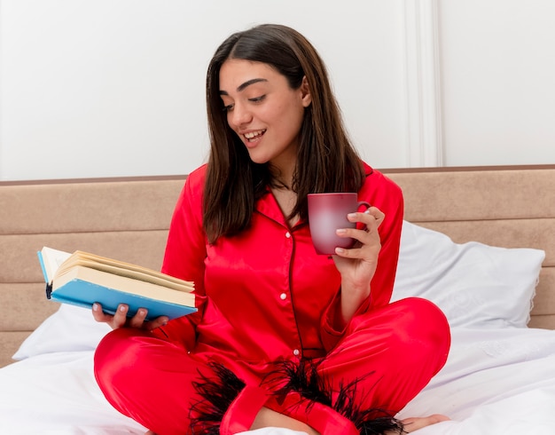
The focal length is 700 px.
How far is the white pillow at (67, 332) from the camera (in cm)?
215.6
